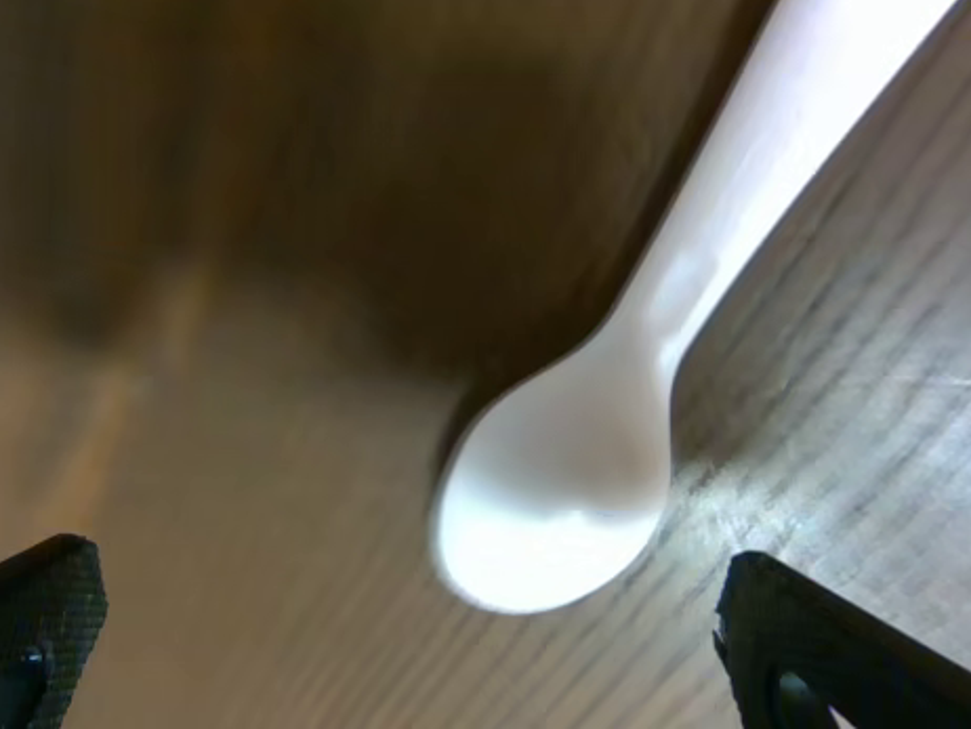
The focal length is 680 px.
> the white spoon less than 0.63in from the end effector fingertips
no
